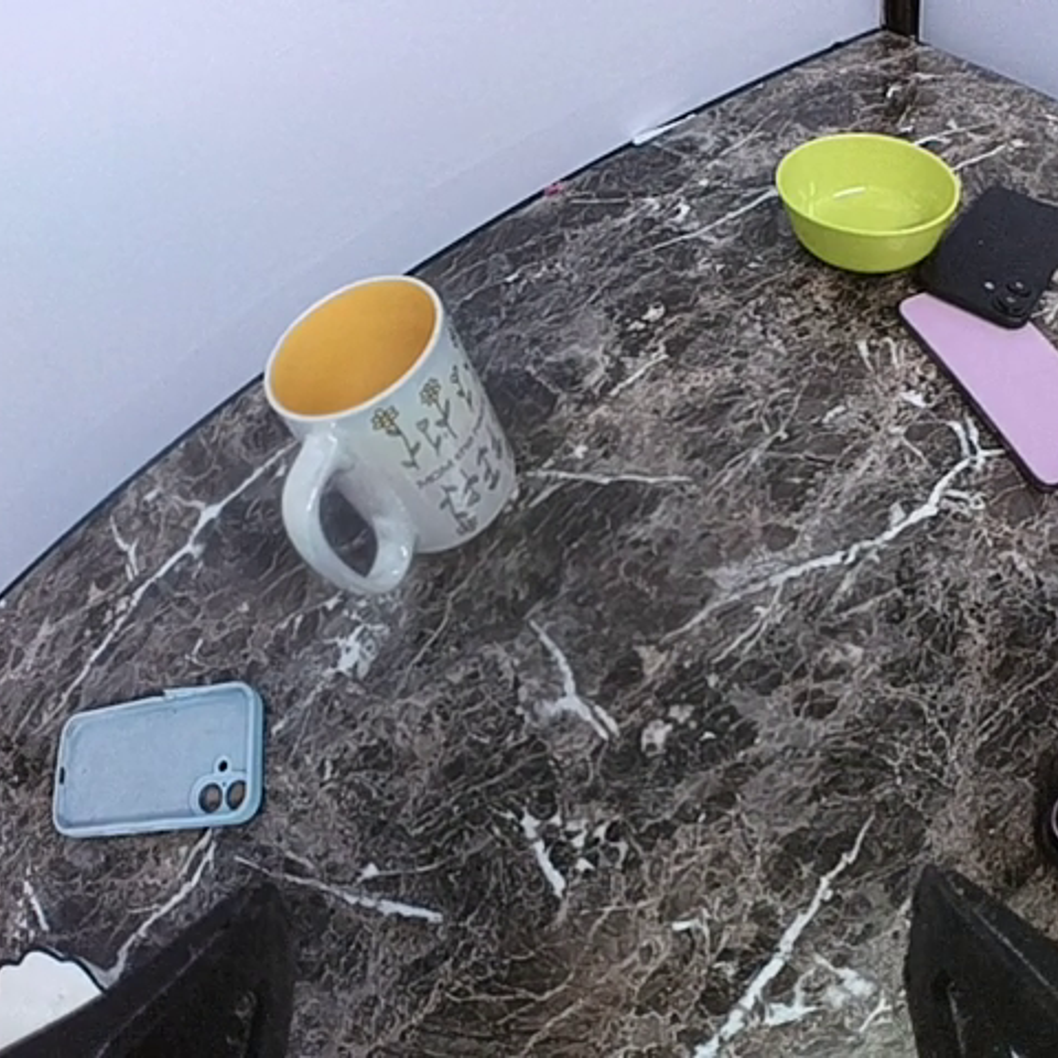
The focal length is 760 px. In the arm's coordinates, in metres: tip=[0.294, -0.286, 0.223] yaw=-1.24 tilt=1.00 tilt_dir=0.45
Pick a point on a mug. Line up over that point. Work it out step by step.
Mug: at (369, 430)
Spot straight below the gripper: (698, 952)
Error right in the image ~ -0.110 m
Error up in the image ~ 0.193 m
Image right, in the arm's axes = (cos(yaw), sin(yaw)) = (cos(-1.24), sin(-1.24)) = (0.325, -0.946)
Image up, in the arm's axes = (-sin(yaw), cos(yaw)) = (0.946, 0.325)
Move = error right * image right + error up * image up = -0.110 * (0.325, -0.946) + 0.193 * (0.946, 0.325) = (0.147, 0.167) m
New position = tip + move = (0.294, -0.286) + (0.147, 0.167) = (0.441, -0.119) m
Distance to move = sqrt(0.147**2 + 0.167**2) = 0.222 m
Lined up to begin with (within 0.02 m)? 0.222 >= 0.02, so no
